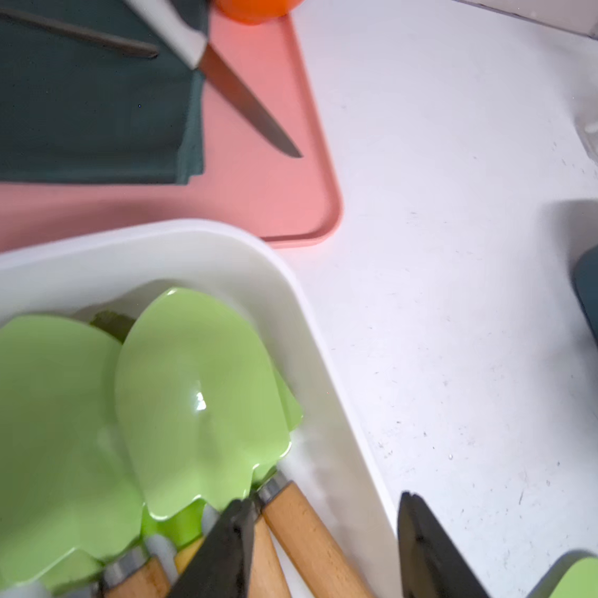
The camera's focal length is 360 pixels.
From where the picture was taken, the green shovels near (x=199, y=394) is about 18 cm away.
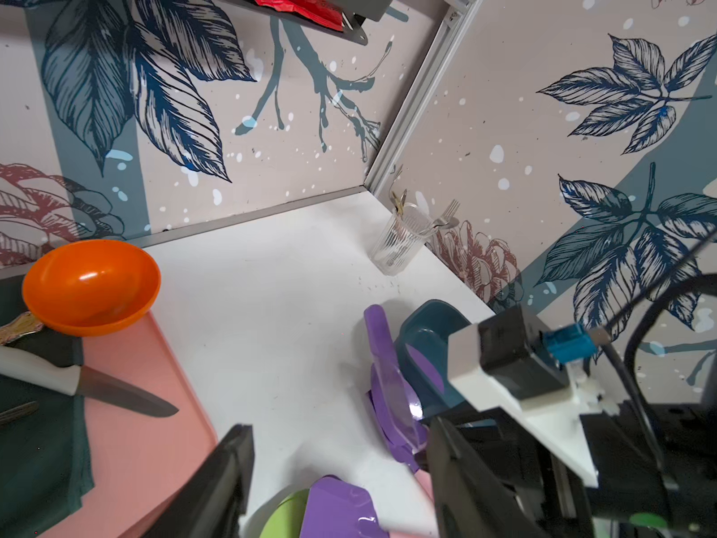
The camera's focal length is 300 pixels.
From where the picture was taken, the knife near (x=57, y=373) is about 29 cm away.
